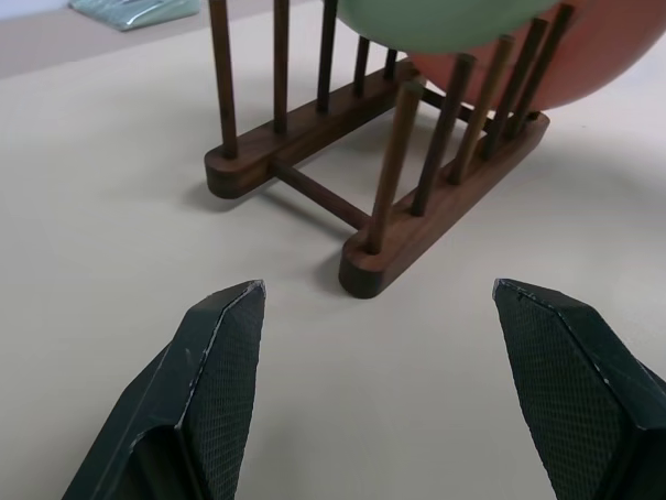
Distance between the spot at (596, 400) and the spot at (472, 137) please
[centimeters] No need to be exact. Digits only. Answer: 18
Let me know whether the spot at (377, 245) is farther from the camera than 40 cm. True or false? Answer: false
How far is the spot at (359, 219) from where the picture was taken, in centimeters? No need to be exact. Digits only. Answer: 22
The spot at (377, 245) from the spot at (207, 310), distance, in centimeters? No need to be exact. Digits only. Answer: 12
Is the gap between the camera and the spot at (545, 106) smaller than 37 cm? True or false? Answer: true
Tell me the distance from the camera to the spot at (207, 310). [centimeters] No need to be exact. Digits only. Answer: 8
